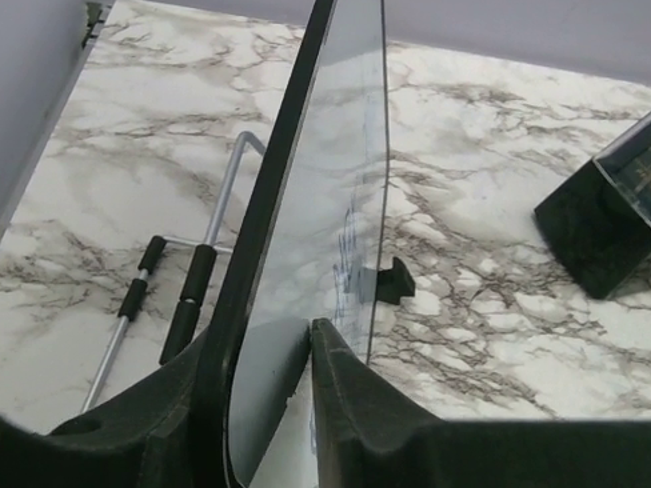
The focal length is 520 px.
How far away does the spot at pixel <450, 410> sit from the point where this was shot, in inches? 12.8 in
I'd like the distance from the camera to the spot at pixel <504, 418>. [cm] 32.9 cm
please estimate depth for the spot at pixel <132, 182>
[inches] 15.4 in
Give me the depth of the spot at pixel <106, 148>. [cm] 40.7 cm
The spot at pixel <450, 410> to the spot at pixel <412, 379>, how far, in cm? 2.9 cm
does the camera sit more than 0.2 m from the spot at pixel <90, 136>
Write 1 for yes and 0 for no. 1
